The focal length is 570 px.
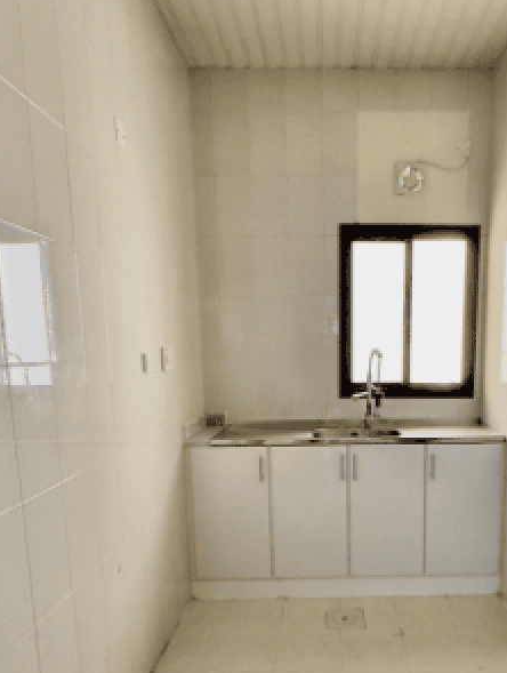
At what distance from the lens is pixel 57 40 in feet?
6.10

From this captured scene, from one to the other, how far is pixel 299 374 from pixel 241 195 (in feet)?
3.40

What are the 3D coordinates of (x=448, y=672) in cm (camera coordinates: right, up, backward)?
(78, -135, -202)

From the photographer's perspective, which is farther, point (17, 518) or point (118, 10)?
point (118, 10)

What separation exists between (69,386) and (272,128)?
7.25 ft

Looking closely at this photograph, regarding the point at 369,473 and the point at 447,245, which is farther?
the point at 447,245

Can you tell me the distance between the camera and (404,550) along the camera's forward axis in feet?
8.96

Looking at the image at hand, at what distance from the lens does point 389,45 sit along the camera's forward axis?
312cm

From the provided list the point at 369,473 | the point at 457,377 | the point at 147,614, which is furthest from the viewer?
the point at 457,377

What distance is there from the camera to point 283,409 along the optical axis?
133 inches

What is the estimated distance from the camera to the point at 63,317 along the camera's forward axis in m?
1.76

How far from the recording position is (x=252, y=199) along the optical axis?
11.3 feet

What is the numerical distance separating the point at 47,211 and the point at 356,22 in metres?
1.95

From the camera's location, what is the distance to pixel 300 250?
3.40 metres

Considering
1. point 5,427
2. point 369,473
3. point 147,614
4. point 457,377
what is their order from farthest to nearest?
point 457,377
point 369,473
point 147,614
point 5,427

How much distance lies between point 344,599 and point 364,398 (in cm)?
114

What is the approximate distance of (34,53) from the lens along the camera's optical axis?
172cm

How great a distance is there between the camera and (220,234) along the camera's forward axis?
136 inches

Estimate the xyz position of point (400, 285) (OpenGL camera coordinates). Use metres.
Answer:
(0.87, 0.28, -3.33)

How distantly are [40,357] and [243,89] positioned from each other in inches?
93.5

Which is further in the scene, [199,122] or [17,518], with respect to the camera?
[199,122]

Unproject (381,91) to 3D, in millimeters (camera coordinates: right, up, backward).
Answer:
(740, 1301, -3377)

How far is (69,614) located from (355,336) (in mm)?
2234
